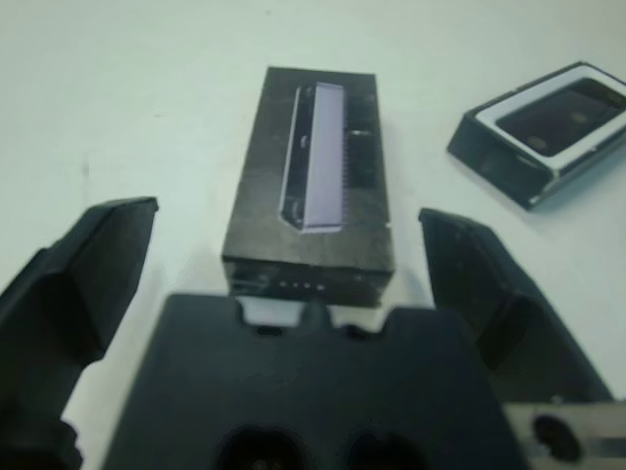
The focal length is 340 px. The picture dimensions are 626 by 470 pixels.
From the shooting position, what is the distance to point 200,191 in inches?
5.82

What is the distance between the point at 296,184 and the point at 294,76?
0.070m

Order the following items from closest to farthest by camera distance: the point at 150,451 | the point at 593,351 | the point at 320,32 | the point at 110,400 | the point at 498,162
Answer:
the point at 150,451 → the point at 110,400 → the point at 593,351 → the point at 498,162 → the point at 320,32

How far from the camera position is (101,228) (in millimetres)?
79

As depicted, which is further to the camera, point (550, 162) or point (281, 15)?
point (281, 15)

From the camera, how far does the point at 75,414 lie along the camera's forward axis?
93mm

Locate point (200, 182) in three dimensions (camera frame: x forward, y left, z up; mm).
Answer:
(151, 51, 24)

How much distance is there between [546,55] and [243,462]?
0.308 m

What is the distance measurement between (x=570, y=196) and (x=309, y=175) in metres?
0.128

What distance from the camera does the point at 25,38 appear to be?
0.222 meters

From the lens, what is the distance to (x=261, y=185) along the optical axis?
115 millimetres

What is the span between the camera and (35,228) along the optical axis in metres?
0.130

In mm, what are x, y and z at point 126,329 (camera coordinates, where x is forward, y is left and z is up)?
(109, 62, -32)

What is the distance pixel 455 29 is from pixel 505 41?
3.7 centimetres

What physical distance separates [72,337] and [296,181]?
3.09 inches

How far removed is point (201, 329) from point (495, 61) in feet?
0.872

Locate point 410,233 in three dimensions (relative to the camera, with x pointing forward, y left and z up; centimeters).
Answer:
(14.2, -4.0, 0.0)

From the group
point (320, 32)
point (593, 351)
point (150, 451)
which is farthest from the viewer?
point (320, 32)

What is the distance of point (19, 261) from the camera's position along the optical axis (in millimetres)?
121

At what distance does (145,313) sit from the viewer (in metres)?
0.112

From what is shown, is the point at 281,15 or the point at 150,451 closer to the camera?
the point at 150,451

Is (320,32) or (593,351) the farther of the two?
(320,32)

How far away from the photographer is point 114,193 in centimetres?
14.3
